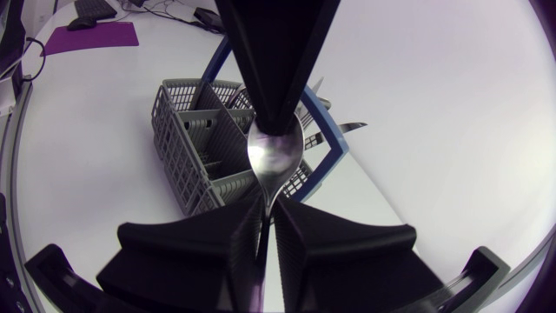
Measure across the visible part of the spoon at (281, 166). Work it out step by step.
Real size ~ 2.4 cm
Edges: (252, 169), (299, 165)
Apparent size = sqrt((299 - 252)**2 + (169 - 165)**2) = 47 px
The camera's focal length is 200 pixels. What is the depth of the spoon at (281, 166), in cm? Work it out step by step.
Distance = focal length * real size / apparent size = 200 * 2.4 / 47 = 10.2 cm
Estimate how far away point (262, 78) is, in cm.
8.3
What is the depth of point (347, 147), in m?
0.159
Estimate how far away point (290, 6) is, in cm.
6.4
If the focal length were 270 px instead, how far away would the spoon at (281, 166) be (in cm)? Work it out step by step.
Distance = focal length * real size / apparent size = 270 * 2.4 / 47 = 13.8 cm
